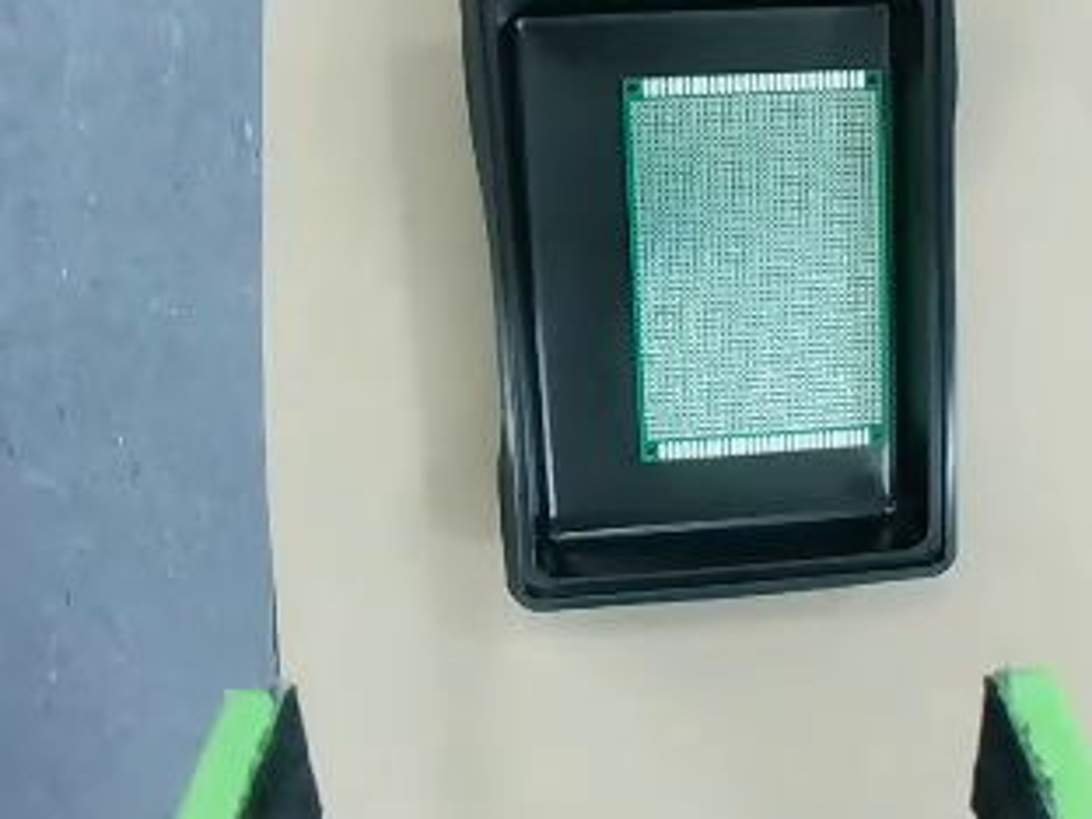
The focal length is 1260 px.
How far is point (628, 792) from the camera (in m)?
0.423
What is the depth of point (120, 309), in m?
1.247
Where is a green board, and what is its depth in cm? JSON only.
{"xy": [757, 173], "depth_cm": 38.1}
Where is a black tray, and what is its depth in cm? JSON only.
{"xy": [610, 523], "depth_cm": 40.0}
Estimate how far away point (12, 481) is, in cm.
127.4
